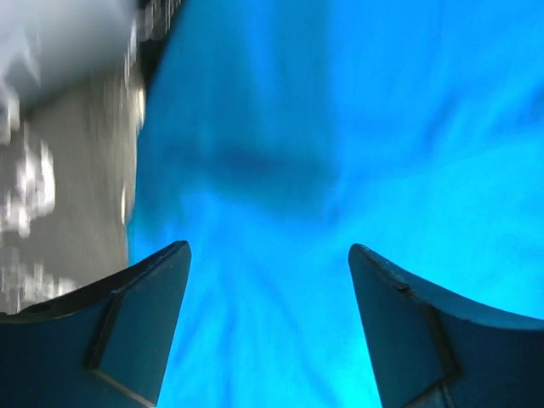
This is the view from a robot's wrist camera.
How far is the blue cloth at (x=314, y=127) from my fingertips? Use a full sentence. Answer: From the end effector fingertips to the blue cloth it is 60 millimetres.
